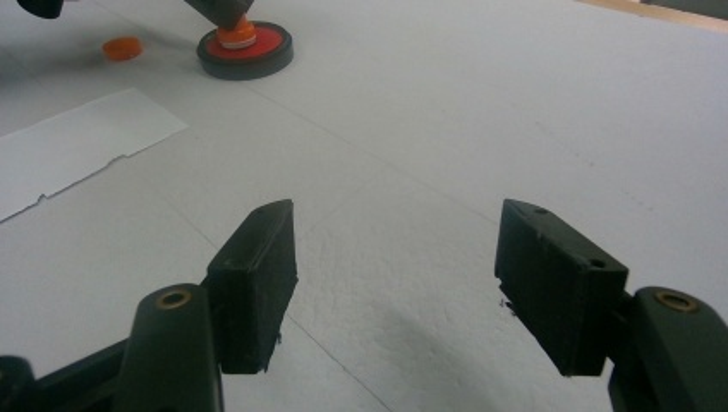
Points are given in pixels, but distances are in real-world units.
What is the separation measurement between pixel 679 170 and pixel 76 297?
28.8 cm

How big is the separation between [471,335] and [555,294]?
6.7 centimetres

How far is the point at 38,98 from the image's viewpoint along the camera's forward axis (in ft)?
0.807

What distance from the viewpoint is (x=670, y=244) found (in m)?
0.162

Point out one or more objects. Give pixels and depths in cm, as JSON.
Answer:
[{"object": "small orange cap", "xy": [124, 47], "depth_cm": 28.2}]

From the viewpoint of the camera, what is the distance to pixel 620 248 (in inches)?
6.34

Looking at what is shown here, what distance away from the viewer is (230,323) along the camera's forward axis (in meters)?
0.069

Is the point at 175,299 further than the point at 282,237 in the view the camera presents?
No

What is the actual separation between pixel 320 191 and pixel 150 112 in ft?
0.436

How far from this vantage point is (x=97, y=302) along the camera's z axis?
14.6 cm

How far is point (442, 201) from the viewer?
0.180 metres

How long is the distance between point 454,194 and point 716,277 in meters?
0.110

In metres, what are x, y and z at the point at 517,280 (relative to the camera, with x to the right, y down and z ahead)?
(0.037, 0.018, 0.090)

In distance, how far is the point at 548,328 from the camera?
0.079 m

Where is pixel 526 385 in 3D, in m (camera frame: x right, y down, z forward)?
(0.054, 0.060, 0.124)

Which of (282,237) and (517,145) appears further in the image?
(517,145)

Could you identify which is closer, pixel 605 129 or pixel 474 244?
pixel 474 244

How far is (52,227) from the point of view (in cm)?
17.2
